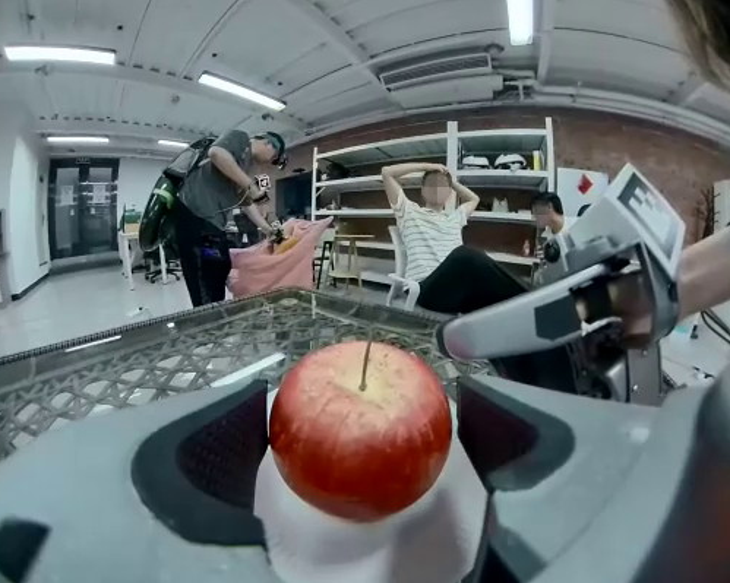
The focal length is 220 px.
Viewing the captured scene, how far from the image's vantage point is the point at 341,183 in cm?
284.3

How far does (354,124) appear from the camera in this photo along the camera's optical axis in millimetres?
3150

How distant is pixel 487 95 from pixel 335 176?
2.364m

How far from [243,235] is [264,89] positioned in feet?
8.382

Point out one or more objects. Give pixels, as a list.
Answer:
- plate (367, 570)
- apple (363, 430)

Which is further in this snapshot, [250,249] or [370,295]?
[370,295]

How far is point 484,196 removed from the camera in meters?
2.446

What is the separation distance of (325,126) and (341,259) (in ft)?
8.795

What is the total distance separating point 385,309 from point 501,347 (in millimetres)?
253

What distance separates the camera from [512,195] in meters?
2.260

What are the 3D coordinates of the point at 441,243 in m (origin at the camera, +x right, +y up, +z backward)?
(0.430, 0.270, -1.185)

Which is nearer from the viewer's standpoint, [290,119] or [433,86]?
[433,86]

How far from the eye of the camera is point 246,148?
1059 mm

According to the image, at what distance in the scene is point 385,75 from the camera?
6.377ft

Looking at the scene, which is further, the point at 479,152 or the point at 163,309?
the point at 479,152

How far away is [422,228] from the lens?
3.903 feet

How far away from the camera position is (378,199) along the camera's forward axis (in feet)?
10.682

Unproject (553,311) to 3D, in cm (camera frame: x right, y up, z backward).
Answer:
(9.2, -1.2, -8.9)
